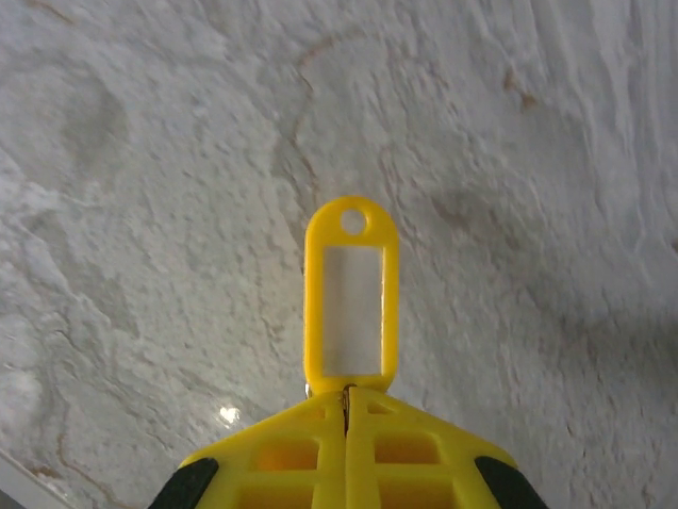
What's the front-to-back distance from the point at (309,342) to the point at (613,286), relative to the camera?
2.5 centimeters
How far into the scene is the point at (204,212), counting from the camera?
10.3 centimeters
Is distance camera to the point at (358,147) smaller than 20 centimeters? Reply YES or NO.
YES
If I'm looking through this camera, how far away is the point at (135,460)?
12.0 centimeters
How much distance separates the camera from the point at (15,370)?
10.8 centimeters
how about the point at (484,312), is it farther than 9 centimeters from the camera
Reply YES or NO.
YES
